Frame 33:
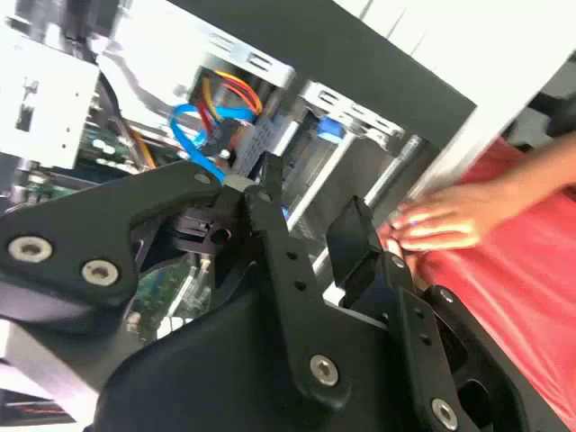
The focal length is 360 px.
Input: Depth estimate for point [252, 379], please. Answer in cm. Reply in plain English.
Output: The distance from the camera to point [252, 379] is 6.3 centimetres.
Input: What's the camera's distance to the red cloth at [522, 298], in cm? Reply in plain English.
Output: The distance between the lens and the red cloth at [522, 298] is 58.9 centimetres.
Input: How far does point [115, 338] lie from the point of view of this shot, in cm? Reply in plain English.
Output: From the viewpoint of this photo, point [115, 338] is 6.6 centimetres away.
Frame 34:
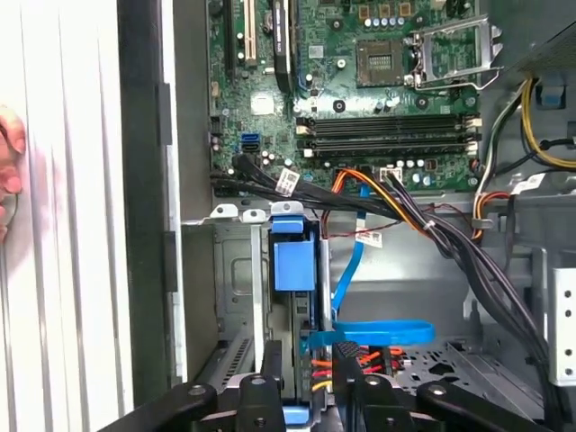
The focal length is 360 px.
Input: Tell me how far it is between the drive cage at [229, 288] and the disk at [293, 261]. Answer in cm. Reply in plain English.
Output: The drive cage at [229, 288] and the disk at [293, 261] are 17.4 centimetres apart.
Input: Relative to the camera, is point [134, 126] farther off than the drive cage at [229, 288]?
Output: no
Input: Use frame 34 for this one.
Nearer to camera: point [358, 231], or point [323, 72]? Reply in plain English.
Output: Looking at point [358, 231] and point [323, 72], the camera sits closer to point [358, 231].
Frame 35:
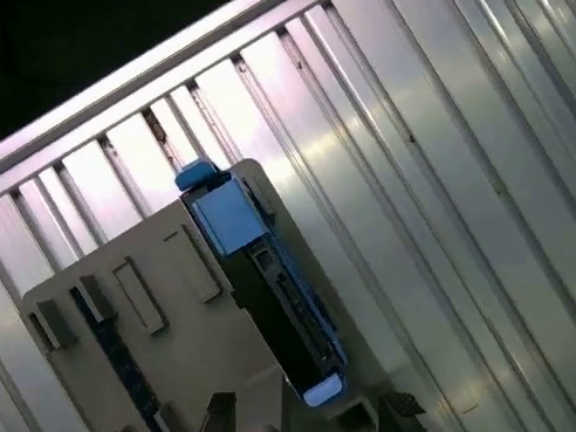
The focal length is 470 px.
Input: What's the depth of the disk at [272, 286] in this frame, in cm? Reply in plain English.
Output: By my estimate, the disk at [272, 286] is 19.4 centimetres from the camera.
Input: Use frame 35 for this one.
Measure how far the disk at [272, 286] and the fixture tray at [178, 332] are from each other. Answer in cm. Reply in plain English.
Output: As the crow flies, the disk at [272, 286] to the fixture tray at [178, 332] is 17.3 centimetres.
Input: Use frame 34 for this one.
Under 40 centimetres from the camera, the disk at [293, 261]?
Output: yes
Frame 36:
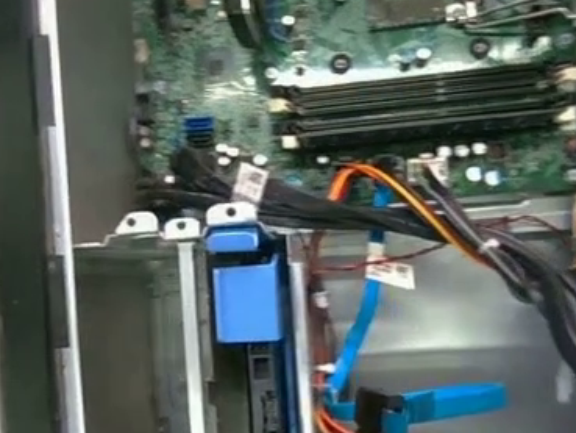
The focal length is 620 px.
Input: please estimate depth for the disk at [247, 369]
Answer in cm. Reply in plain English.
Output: The z-distance from the camera to the disk at [247, 369] is 21.4 centimetres.
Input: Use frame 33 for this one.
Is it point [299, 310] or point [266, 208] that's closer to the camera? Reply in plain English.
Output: Point [299, 310] and point [266, 208] differ in depth, and the closer of them is point [299, 310].
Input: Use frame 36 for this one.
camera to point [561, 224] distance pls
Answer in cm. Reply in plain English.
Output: The estimated depth of point [561, 224] from the camera is 34.6 centimetres.
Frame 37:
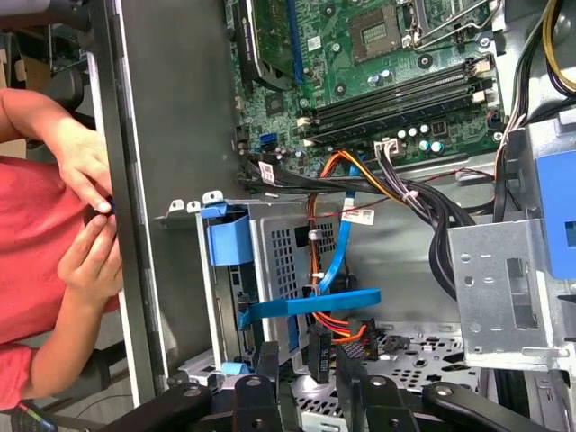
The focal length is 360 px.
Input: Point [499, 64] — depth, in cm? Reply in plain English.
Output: From where the picture was taken, point [499, 64] is about 27.1 centimetres away.
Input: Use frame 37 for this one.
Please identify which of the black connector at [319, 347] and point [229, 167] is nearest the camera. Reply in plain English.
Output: Of the black connector at [319, 347] and point [229, 167], the lower depth value goes to the black connector at [319, 347].
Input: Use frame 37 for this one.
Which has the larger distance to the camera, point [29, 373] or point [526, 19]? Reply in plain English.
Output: Between point [526, 19] and point [29, 373], the one that lies farther from the camera is point [29, 373].
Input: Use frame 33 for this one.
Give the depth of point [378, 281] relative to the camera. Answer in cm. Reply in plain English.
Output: The range from the camera to point [378, 281] is 11.0 centimetres.
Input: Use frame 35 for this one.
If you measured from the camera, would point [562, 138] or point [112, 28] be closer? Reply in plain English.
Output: Of point [562, 138] and point [112, 28], nearest the camera position is point [562, 138].
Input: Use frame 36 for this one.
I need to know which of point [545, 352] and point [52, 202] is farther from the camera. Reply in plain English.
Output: When point [545, 352] and point [52, 202] are compared by camera distance, the farther is point [545, 352].
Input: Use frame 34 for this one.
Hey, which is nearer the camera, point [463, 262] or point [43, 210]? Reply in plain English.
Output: Point [463, 262] and point [43, 210] differ in depth, and the closer of them is point [463, 262].
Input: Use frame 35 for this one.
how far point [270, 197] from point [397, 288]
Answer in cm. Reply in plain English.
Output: Point [270, 197] and point [397, 288] are 11.7 centimetres apart.
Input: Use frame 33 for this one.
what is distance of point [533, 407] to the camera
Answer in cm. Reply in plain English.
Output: The distance between the lens and point [533, 407] is 8.0 centimetres.
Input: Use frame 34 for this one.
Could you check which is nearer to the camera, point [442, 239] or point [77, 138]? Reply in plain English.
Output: For point [442, 239] versus point [77, 138], closer to the camera is point [442, 239].
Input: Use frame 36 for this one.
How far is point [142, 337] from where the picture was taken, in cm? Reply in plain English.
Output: Point [142, 337] lies at roughly 35.1 centimetres from the camera.
